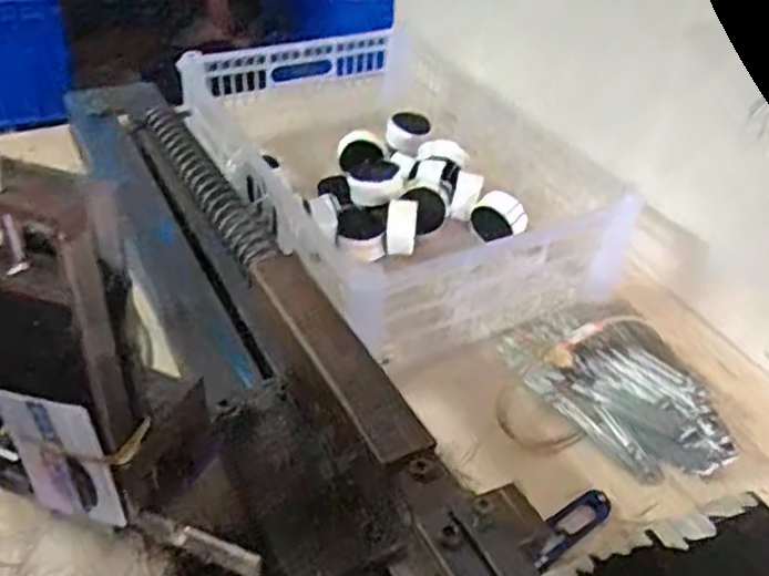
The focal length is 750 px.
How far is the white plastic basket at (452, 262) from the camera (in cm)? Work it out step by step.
Edge pixels: (184, 55), (551, 312)
Actual size ≈ 43.4 cm
Apparent size = √((551 − 184)² + (312 − 55)²) = 448 px
Depth = focal length × actual size / apparent size = 750 × 43.4 / 448 = 72.7 cm
